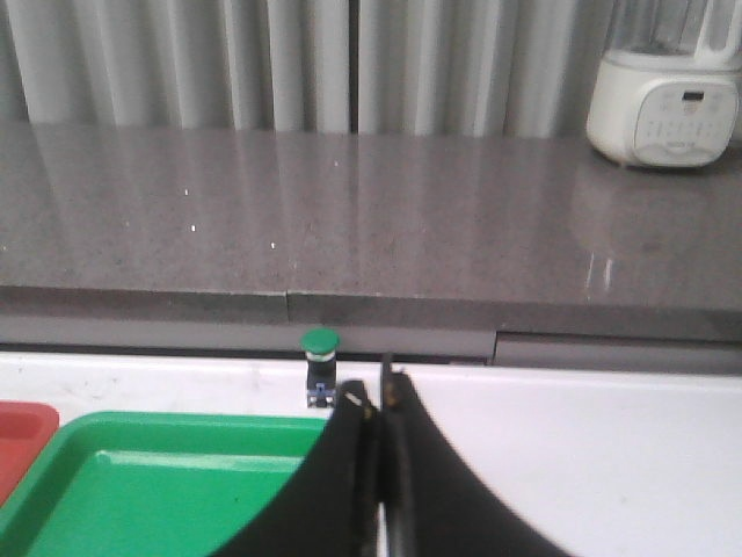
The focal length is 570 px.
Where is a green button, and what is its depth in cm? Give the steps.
Position in the image: (320, 341)
Edge pixels: (302, 341), (339, 341)
Size in the image = 339 − 302 = 37 px
Real size ≈ 3.6 cm
Distance from the camera = focal length × real size / size in the image = 570 × 3.6 / 37 = 55.5 cm
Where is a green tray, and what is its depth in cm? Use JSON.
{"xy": [132, 484], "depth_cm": 49.5}
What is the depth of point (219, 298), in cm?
60.4
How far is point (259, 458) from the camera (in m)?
0.52
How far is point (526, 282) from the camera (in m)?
0.63
